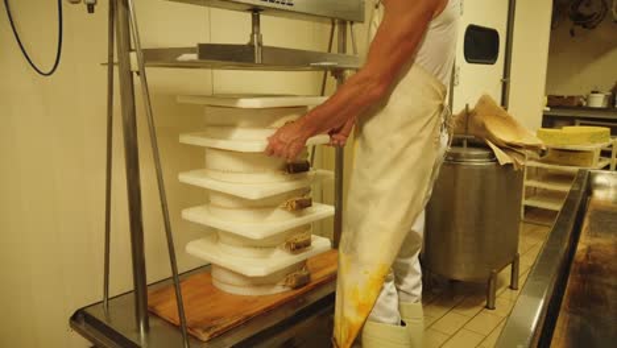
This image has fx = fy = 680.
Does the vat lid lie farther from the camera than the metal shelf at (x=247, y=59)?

Yes.

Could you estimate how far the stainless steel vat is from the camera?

3.47 metres.

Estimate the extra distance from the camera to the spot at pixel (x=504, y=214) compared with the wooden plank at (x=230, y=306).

0.84 metres.

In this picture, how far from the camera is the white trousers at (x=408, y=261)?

2.72 metres.

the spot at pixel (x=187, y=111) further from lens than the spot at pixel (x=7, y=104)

Yes.

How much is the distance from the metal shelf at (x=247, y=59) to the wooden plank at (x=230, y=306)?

0.99 metres.

